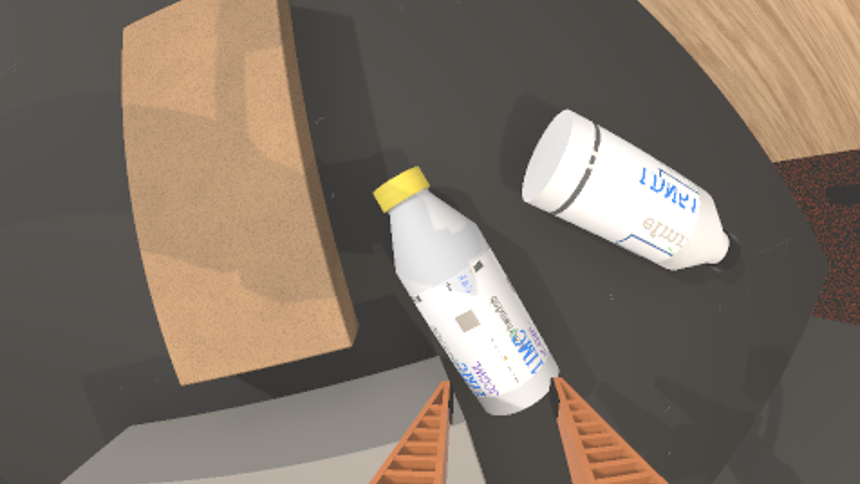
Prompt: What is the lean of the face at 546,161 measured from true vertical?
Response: 0 degrees.

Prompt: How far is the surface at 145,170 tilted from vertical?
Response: 90 degrees.

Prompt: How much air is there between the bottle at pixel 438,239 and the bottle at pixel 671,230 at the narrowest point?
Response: 33 mm.

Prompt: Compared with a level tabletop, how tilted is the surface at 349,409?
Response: 90 degrees.

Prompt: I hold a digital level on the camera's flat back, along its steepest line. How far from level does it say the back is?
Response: 6 degrees.

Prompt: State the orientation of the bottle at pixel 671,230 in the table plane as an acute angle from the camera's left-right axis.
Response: 22 degrees.

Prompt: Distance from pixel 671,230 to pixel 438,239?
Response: 140 mm.

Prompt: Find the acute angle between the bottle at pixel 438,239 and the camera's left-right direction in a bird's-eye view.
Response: 59 degrees.

